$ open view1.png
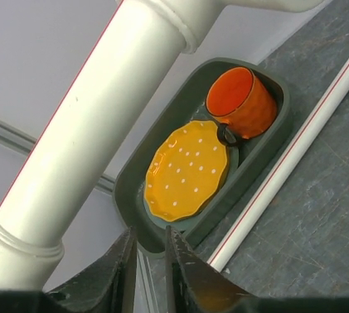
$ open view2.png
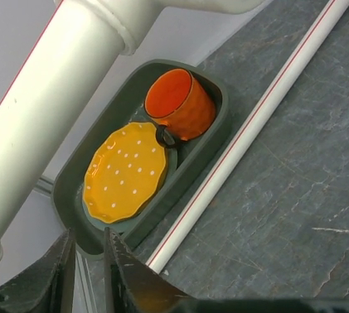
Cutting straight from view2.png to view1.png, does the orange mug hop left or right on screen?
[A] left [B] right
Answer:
[B] right
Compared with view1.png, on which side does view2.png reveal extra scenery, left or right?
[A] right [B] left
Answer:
[A] right
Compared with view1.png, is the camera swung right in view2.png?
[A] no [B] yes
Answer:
[B] yes
